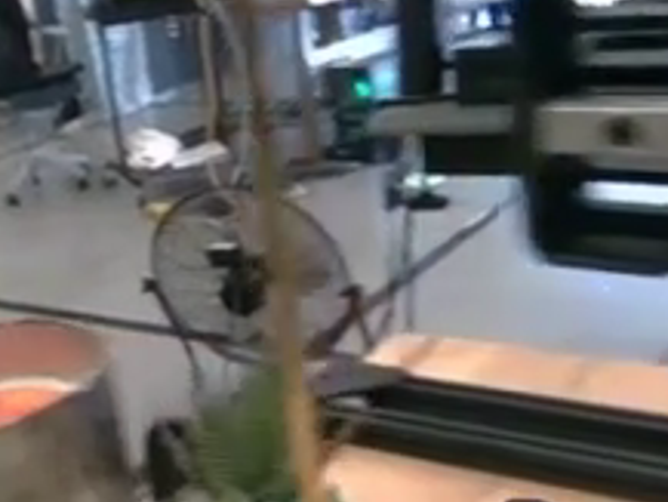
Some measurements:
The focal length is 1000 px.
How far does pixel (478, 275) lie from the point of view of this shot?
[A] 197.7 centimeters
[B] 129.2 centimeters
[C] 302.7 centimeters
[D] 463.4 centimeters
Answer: C
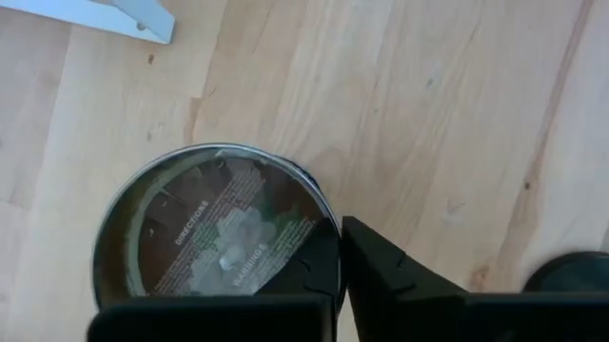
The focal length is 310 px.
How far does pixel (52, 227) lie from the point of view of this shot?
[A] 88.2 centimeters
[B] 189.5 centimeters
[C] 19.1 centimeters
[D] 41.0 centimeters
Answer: C
